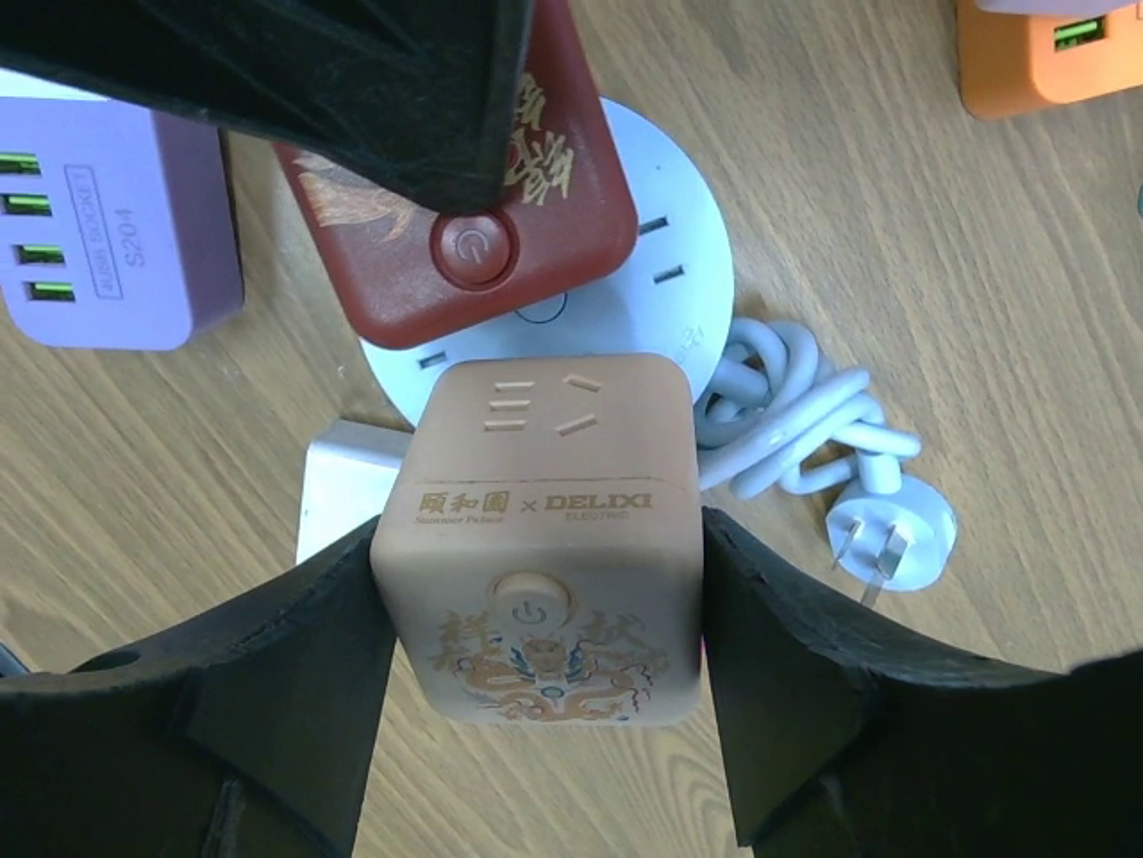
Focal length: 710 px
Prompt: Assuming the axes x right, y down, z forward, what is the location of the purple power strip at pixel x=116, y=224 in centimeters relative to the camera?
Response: (-11.4, -5.2, 17.4)

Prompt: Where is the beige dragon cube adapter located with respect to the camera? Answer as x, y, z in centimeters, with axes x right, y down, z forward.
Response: (-0.6, 1.7, 11.2)

